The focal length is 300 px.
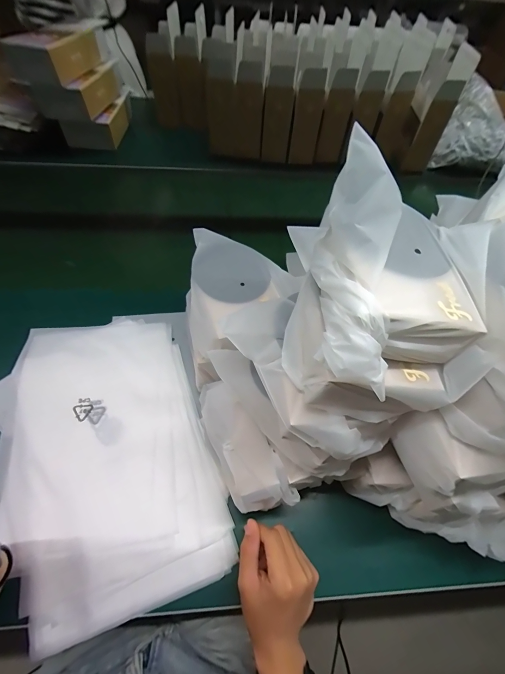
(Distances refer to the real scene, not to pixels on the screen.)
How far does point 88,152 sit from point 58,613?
86.7 cm

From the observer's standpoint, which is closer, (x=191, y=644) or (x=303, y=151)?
(x=191, y=644)

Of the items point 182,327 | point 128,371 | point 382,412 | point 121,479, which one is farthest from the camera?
point 182,327

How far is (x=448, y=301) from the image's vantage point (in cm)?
21.0

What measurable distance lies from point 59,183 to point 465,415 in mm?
913

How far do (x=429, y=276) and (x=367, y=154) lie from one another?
0.323ft

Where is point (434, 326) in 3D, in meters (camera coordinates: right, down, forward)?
(0.116, -0.007, 0.194)

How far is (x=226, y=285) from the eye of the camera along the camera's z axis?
0.37 m

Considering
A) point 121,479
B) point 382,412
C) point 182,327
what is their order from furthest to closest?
point 182,327 > point 121,479 > point 382,412

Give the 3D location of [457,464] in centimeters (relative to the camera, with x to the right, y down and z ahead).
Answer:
(15.6, 9.6, 23.0)

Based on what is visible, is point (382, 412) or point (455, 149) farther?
point (455, 149)

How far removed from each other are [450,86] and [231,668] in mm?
1064

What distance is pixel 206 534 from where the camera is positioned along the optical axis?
1.170ft

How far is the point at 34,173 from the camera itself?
0.72 metres

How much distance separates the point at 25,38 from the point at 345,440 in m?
0.89

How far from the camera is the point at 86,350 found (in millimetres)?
460

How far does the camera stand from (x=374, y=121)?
2.352 feet

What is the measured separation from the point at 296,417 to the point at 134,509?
25.4cm

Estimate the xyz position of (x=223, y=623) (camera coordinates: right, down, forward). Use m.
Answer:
(-0.037, 0.369, 0.391)

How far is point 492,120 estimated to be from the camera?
0.77 meters

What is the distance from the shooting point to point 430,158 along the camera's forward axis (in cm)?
78.9

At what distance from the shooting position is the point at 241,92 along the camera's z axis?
673 millimetres

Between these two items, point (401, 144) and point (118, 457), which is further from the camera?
point (401, 144)
